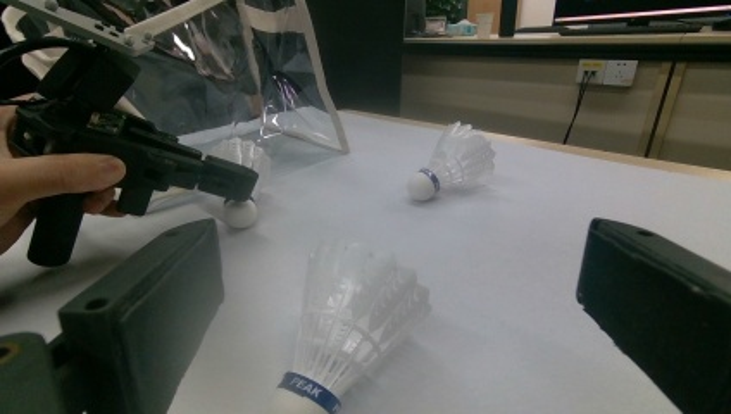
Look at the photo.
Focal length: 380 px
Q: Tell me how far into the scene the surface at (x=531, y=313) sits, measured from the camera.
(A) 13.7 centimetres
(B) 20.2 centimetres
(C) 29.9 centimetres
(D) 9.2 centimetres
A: B
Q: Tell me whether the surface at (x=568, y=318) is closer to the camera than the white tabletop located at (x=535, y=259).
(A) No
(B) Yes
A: B
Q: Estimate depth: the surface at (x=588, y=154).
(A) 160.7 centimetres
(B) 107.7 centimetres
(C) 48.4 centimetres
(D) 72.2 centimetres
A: C
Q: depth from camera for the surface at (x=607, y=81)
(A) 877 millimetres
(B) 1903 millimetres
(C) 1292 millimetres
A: C
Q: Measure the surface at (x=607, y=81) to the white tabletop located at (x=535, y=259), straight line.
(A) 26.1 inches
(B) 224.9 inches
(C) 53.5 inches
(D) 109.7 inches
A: C
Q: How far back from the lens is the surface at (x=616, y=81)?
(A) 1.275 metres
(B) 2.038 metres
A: A
